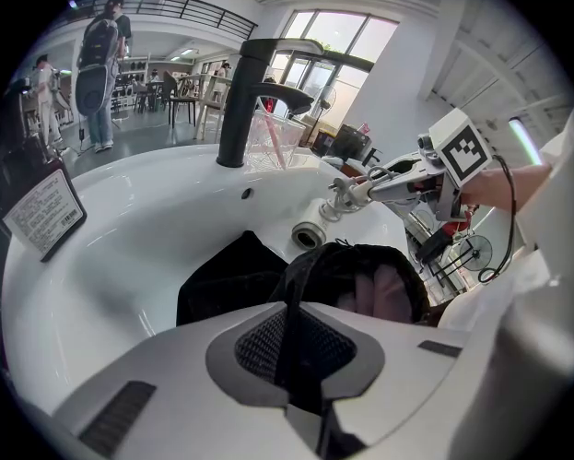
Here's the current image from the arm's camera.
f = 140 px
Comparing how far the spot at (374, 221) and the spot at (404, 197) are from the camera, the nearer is the spot at (404, 197).
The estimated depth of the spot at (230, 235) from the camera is 21.8 centimeters.
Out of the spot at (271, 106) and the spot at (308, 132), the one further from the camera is the spot at (271, 106).
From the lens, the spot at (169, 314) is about 13.1 centimeters away.
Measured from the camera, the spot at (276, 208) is 29.2 centimeters away.
